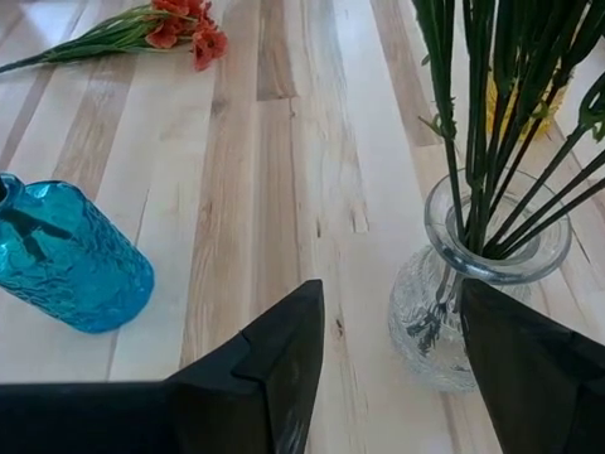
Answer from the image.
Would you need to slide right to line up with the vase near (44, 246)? no
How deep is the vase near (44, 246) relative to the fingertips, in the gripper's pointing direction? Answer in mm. 94 mm
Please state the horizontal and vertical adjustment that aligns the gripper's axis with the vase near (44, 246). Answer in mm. 169 mm left and 24 mm down
